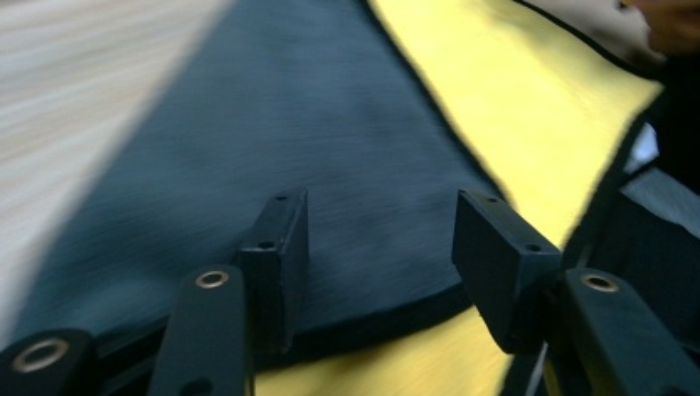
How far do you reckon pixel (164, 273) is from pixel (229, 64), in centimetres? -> About 11.1 centimetres, straight-line.
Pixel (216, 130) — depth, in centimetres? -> The camera is 15.2 centimetres from pixel (216, 130).
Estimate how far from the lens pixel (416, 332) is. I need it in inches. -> It's 4.9 inches away.
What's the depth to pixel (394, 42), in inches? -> 8.5 inches from the camera.
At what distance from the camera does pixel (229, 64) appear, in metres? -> 0.176 metres, roughly.
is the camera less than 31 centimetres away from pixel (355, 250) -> Yep
